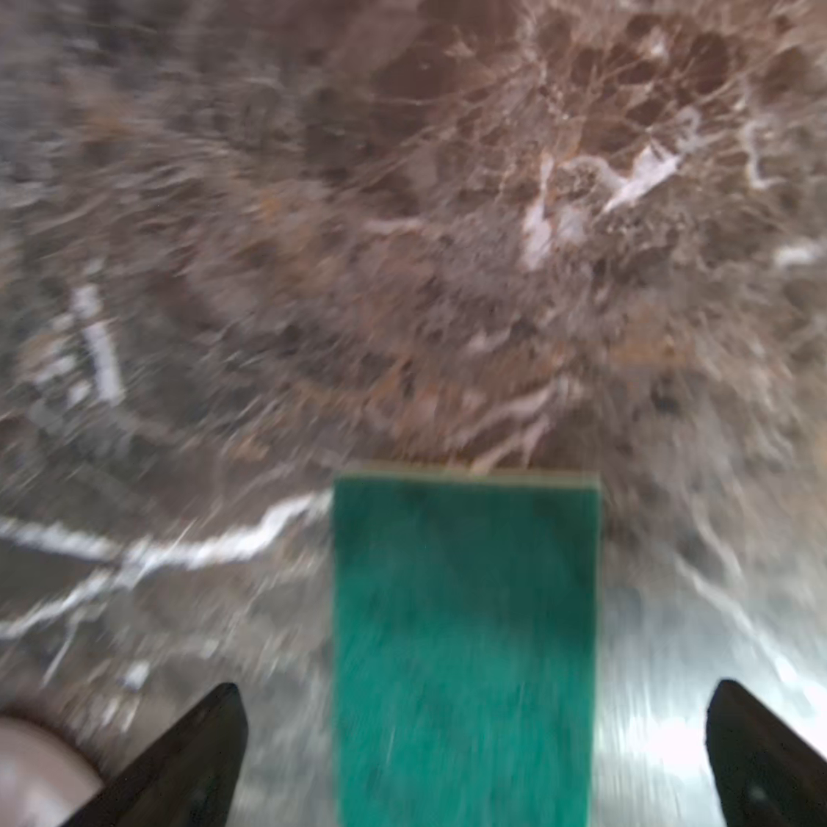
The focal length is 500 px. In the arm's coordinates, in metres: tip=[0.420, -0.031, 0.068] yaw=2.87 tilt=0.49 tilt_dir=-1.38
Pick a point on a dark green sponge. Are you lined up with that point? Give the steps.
Dark green sponge: at (463, 670)
Going straight down, the gripper lands at: (505, 613)
Offset right in the picture: about -0.012 m
Offset up in the picture: about -0.018 m
Picture right, in the arm's axes = (cos(yaw), sin(yaw)) = (cos(2.87), sin(2.87)) = (-0.963, 0.268)
Picture up, in the arm's axes = (-sin(yaw), cos(yaw)) = (-0.268, -0.963)
Move = offset right * picture right + offset up * picture up = -0.012 * (-0.963, 0.268) + (-0.018) * (-0.268, -0.963) = (0.016, 0.014) m
Goal = tip + move = (0.420, -0.031) + (0.016, 0.014) = (0.436, -0.017) m
Distance to move = sqrt(0.016^2 + 0.014^2) = 0.021 m
Lined up (within 0.02 m)? 0.021 >= 0.02, so no
